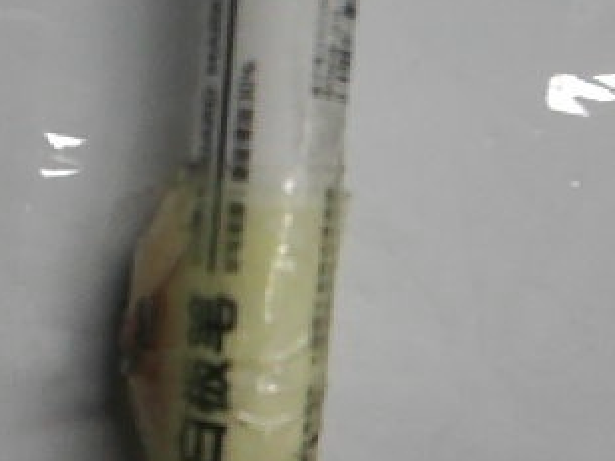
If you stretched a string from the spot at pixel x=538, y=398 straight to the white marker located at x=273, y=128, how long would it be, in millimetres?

74 mm

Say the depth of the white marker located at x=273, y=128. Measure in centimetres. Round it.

9 cm

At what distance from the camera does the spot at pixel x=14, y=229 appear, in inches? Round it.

5 in

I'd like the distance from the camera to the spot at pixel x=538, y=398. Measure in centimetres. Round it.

14 cm

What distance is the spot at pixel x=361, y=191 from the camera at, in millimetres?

131 mm

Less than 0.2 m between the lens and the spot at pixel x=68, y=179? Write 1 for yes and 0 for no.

1

